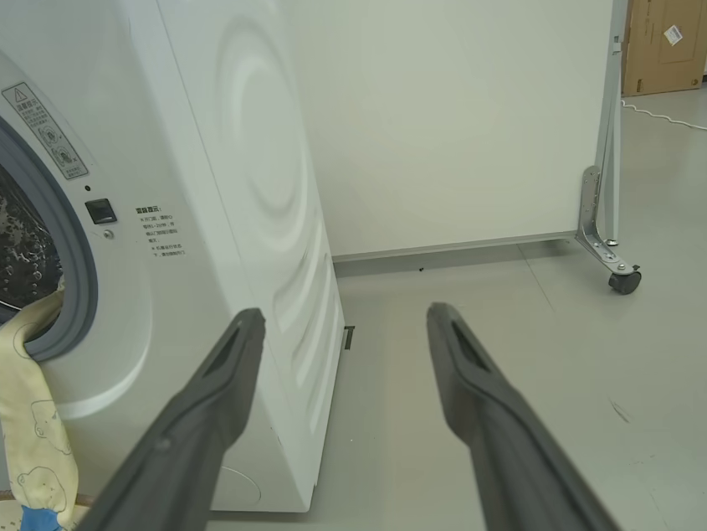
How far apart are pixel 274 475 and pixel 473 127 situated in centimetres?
78.0

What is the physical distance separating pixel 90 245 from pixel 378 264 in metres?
0.849

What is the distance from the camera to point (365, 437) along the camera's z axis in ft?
2.228

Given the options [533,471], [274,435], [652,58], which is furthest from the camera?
[652,58]

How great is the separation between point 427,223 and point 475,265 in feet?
0.629

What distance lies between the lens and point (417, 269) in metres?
1.117

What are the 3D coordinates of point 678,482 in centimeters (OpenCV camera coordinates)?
(44.2, 29.4, 54.4)

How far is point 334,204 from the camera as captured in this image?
1.002 m

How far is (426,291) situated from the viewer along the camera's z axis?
101.6cm

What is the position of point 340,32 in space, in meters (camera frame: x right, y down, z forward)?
(-0.025, -0.474, 0.826)

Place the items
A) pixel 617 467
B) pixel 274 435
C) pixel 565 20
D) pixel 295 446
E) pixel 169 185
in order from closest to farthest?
pixel 169 185 → pixel 274 435 → pixel 295 446 → pixel 617 467 → pixel 565 20

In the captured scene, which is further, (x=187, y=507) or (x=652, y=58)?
(x=652, y=58)

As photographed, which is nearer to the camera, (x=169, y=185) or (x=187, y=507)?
(x=187, y=507)

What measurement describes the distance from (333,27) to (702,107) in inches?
79.75

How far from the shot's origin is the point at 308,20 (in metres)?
0.816

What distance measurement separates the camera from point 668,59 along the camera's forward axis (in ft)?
6.554

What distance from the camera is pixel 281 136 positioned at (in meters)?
0.567

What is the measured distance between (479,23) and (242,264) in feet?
2.364

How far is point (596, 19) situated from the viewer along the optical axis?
0.800 meters

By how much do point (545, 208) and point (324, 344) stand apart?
0.643 metres

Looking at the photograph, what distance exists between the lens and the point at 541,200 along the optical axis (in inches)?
38.51

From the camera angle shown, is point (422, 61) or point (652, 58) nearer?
point (422, 61)

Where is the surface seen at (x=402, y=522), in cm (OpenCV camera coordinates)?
(6.7, 34.6, 55.1)
